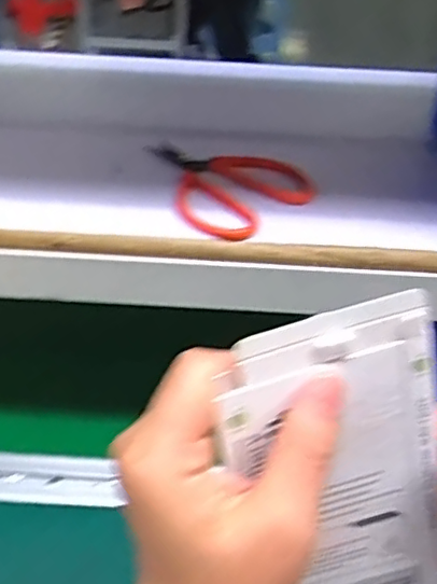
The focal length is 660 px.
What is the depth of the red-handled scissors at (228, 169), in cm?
47.1
